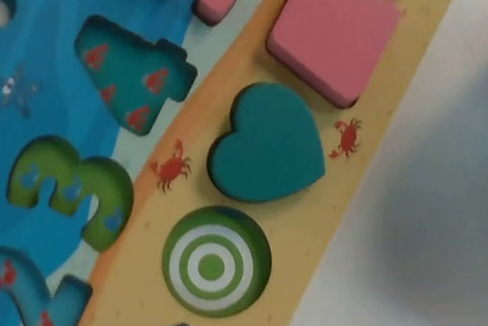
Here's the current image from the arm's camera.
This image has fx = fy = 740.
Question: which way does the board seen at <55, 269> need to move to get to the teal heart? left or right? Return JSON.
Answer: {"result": "right"}

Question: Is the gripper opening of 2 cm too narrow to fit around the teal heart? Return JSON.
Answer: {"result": true}

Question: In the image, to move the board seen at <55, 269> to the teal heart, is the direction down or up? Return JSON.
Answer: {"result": "up"}

